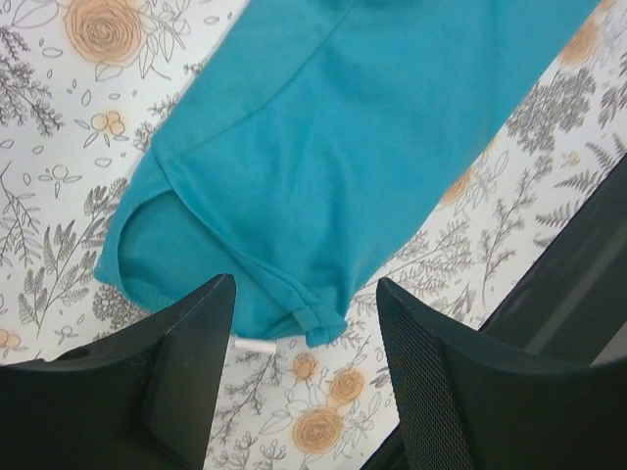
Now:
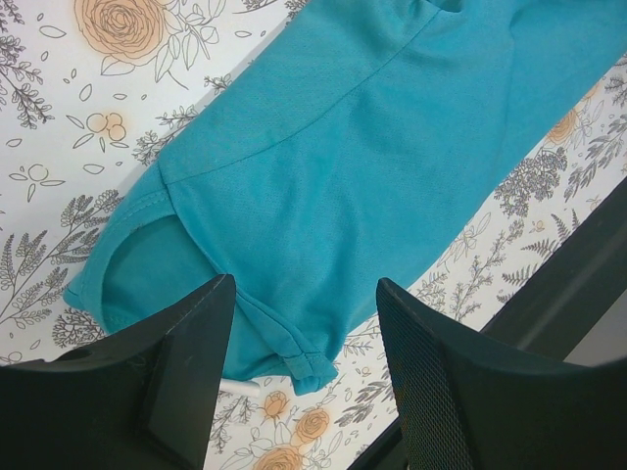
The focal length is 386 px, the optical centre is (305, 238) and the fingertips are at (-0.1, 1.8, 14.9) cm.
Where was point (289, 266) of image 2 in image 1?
[285, 225]
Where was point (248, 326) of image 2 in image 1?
[257, 288]
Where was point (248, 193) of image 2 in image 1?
[235, 162]
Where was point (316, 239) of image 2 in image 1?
[308, 196]
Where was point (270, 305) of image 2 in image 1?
[273, 263]
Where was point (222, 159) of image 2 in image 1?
[206, 134]
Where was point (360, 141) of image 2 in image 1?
[335, 97]
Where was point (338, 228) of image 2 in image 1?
[327, 183]
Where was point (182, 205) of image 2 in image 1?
[177, 180]
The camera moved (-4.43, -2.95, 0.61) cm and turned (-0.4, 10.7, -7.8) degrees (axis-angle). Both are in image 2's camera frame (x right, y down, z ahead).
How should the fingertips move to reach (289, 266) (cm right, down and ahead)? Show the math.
Same point in image 1: (285, 225)
Lens distortion: small
Corrected for the turn = (285, 225) rotated by (0.4, -10.7, 7.8) degrees = (214, 214)
Shift in x = 214 - 289 = -75 px
Pixels from centre = 214 - 305 = -91 px
Depth = (focal length * move right - pixels from centre * move ahead) / shift = (386 * (-4.43) - (-91) * 0.61) / (-75) = (-1709.98 - (-55.51)) / (-75) = -1654.47 / (-75) = 22.1 cm
Right of the camera = (x - centre x) * depth / focal length = (289 - 305) * 22.1 / 386 = -0.9 cm
Down from the camera = (y - centre y) * depth / focal length = (266 - 238) * 22.1 / 386 = 1.6 cm
From the fingertips = (right, down, depth) - fingertips = (-0.9, 1.6, 22.1) - (-0.1, 1.8, 14.9) = (-0.8, -0.2, 7.2) cm
Between the fingers? no
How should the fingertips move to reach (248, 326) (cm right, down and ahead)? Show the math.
Same point in image 1: (257, 288)
Lens distortion: small
Corrected for the turn = (257, 288) rotated by (0.4, -10.7, 7.8) degrees = (175, 275)
Shift in x = 175 - 248 = -73 px
Pixels from centre = 175 - 305 = -130 px
Depth = (focal length * move right - pixels from centre * move ahead) / shift = (386 * (-4.43) - (-130) * 0.61) / (-73) = (-1709.98 - (-79.3)) / (-73) = -1630.68 / (-73) = 22.3 cm
Right of the camera = (x - centre x) * depth / focal length = (248 - 305) * 22.3 / 386 = -3.3 cm
Down from the camera = (y - centre y) * depth / focal length = (326 - 238) * 22.3 / 386 = 5.1 cm
From the fingertips = (right, down, depth) - fingertips = (-3.3, 5.1, 22.3) - (-0.1, 1.8, 14.9) = (-3.2, 3.3, 7.4) cm
Between the fingers? no
